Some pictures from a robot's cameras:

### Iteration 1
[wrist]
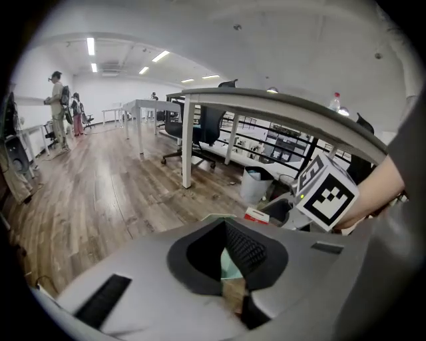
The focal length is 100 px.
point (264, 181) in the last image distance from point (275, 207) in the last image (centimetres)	51
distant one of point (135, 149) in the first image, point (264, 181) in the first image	point (135, 149) in the first image

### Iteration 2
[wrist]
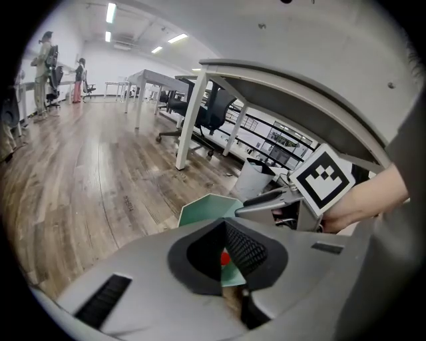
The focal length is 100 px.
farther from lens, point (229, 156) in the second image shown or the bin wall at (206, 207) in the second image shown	point (229, 156) in the second image shown
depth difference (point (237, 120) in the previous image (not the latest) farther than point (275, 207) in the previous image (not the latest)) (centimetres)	88
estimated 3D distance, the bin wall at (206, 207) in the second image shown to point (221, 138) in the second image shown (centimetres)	140
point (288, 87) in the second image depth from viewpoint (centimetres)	26
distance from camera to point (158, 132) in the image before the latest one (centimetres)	227
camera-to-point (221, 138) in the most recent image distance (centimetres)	156
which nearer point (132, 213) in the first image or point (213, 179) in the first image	point (132, 213) in the first image
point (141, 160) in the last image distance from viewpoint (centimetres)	64
